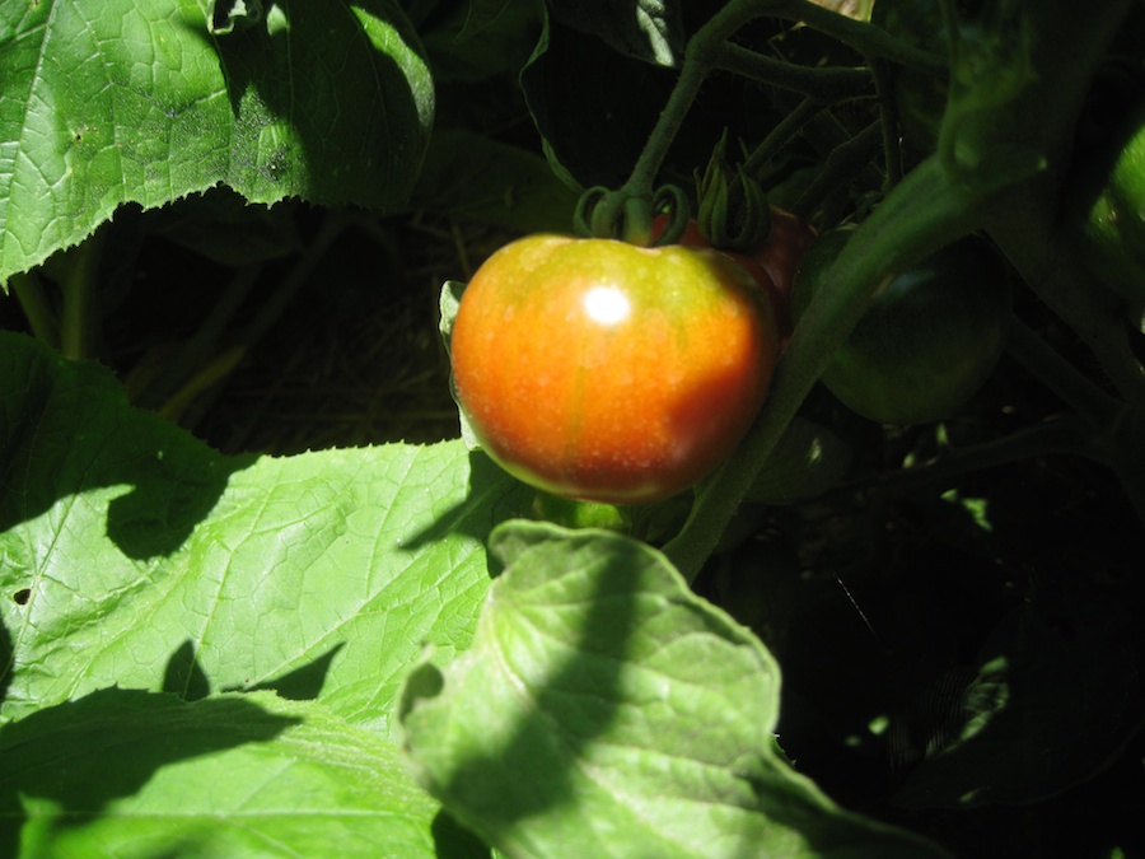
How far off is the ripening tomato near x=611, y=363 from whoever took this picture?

approx. 35.2 cm

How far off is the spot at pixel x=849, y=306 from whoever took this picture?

approx. 35.9 cm

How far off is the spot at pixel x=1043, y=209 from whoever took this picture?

approx. 37.2 cm

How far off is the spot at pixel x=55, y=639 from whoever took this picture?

approx. 51.0 cm

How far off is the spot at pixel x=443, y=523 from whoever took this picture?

approx. 50.3 cm

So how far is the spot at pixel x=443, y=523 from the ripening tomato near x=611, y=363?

approx. 16.2 cm

